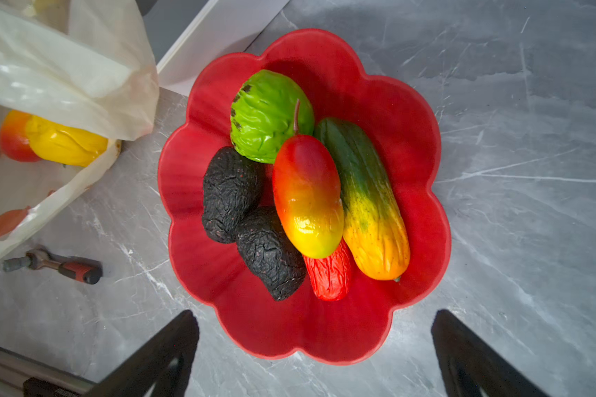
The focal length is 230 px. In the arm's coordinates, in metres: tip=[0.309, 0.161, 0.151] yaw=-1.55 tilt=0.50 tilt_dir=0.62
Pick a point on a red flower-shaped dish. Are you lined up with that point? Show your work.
Red flower-shaped dish: pixel (408, 94)
Going straight down, the gripper lands at: (350, 251)
Offset right in the image ≈ 0.039 m
Offset up in the image ≈ 0.107 m
Image right, in the arm's axes = (cos(yaw), sin(yaw)) = (cos(-1.55), sin(-1.55)) = (0.021, -1.000)
Image up, in the arm's axes = (-sin(yaw), cos(yaw)) = (1.000, 0.021)
Move = offset right × image right + offset up × image up = 0.039 × (0.021, -1.000) + 0.107 × (1.000, 0.021) = (0.108, -0.037) m
Target = tip + move = (0.309, 0.161) + (0.108, -0.037) = (0.417, 0.124) m
Distance to move = √(0.108² + (-0.037)²) = 0.114 m
Lined up (within 0.02 m)? 0.114 ≥ 0.02, so no
